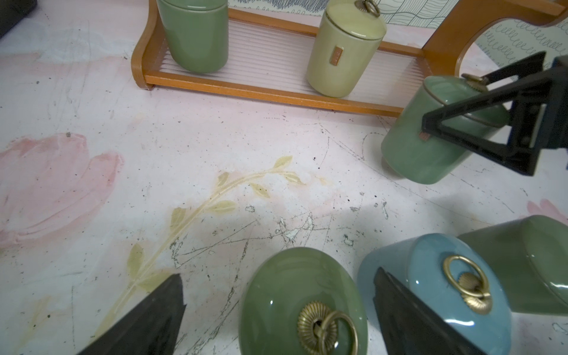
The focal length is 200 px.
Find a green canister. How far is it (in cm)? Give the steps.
Position in the image: (294, 285)
Endpoints: (243, 301), (361, 301)
Apparent size = 361 − 243 = 118 px
Physical size ≈ 7.0 cm
Depth = focal length × physical size / apparent size = 200 × 7.0 / 118 = 11.9 cm
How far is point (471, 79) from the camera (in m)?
0.19
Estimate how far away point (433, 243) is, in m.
0.14
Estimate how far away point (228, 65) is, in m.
0.30
